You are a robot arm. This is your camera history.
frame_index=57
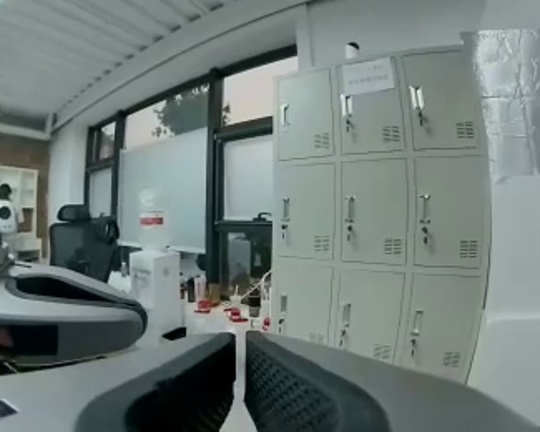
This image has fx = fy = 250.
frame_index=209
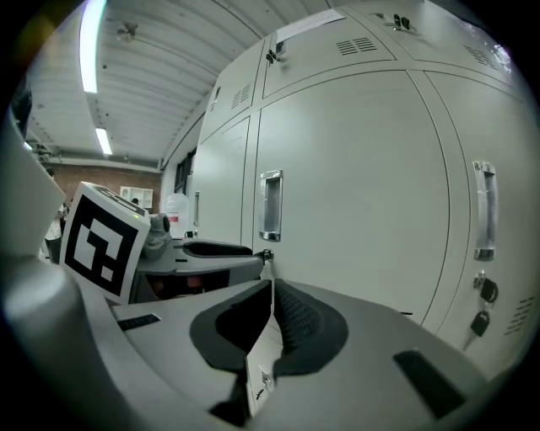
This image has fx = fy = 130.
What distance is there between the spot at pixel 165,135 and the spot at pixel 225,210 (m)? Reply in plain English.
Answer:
Measured in 3D, the distance from the spot at pixel 165,135 to the spot at pixel 225,210 is 3.56 metres.
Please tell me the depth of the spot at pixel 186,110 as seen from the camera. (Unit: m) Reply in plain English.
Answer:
In this image, the depth of the spot at pixel 186,110 is roughly 1.56 metres.
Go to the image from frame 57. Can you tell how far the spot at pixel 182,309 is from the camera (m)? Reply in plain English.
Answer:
Seen from the camera, the spot at pixel 182,309 lies at a depth of 2.00 metres.
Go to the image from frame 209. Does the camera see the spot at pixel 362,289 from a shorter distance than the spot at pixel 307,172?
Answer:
yes
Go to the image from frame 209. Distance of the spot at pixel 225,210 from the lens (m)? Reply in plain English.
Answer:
From the lens, the spot at pixel 225,210 is about 0.27 metres away.
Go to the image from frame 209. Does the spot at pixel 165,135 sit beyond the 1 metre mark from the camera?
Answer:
yes
